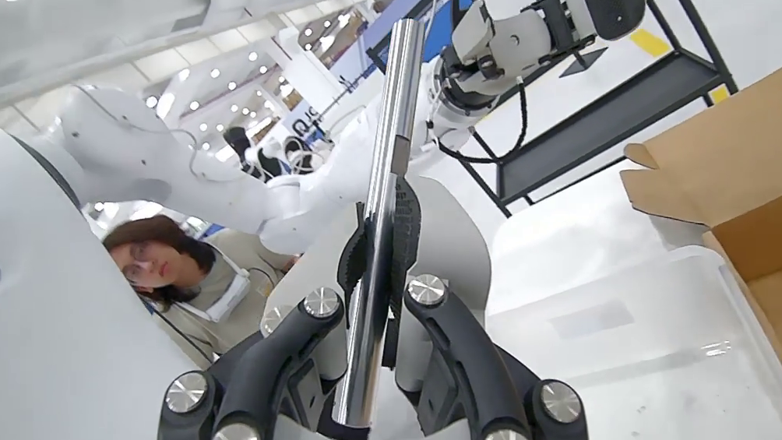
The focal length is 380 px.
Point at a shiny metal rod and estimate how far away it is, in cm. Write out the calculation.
Pixel: (370, 302)
Endpoints: (351, 426), (411, 19)
Size in pixels = sqrt((411 - 351)**2 + (426 - 19)**2) = 411 px
True size ~ 13.7 cm
Distance = focal length * true size / size in pixels = 380 * 13.7 / 411 = 12.7 cm
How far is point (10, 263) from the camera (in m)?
0.263
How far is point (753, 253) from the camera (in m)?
0.285
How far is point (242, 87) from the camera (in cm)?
514.5
